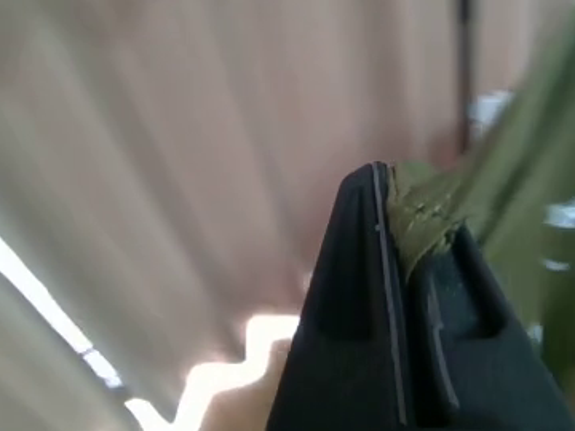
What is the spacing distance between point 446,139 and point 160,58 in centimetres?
72.5

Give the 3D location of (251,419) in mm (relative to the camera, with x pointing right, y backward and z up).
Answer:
(-71, -1087, -418)

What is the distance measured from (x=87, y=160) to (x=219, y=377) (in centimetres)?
58.9

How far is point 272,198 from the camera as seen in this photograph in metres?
0.941

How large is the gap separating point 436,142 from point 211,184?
57.2cm

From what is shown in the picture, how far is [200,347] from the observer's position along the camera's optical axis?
105.5cm

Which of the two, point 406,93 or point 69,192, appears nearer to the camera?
point 69,192

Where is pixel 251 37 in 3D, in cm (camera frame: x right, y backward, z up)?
(-5.4, -80.5, 27.7)

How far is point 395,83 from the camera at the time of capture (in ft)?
3.292

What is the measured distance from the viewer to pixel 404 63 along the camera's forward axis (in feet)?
3.242

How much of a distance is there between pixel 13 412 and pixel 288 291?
0.518 metres

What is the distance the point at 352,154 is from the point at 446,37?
1.037ft

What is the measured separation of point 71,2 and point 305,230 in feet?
1.937

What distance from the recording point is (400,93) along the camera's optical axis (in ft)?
3.355

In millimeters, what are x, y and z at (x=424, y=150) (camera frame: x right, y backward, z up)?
(314, -1160, 151)

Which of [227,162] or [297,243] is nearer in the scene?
[227,162]

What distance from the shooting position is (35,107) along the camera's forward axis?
682 mm

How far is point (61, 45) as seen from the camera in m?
0.637

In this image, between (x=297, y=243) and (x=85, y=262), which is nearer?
(x=85, y=262)

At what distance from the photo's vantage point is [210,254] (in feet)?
3.129

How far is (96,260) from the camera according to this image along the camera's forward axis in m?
0.844
